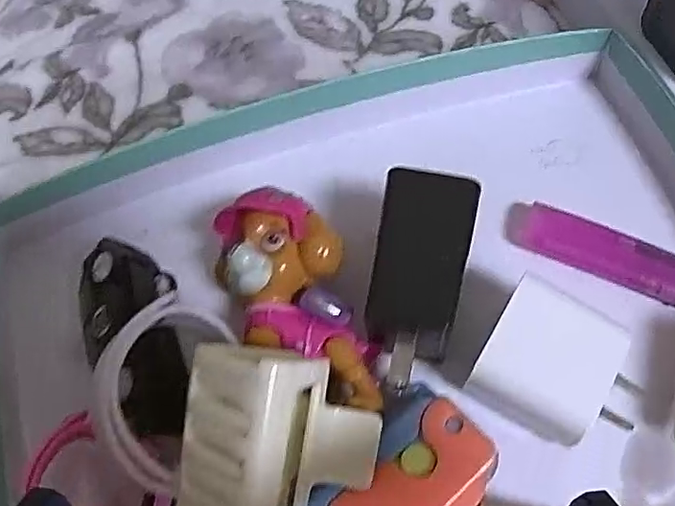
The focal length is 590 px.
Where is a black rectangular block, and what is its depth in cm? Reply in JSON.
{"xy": [423, 250], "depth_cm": 17.2}
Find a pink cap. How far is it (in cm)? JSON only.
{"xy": [263, 205], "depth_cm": 18.8}
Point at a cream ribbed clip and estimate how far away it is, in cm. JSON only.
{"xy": [255, 442], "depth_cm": 13.5}
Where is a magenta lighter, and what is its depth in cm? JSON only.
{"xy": [610, 250], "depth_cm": 19.6}
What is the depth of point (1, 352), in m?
0.215
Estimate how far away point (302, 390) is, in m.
0.149
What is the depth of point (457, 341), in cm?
20.1
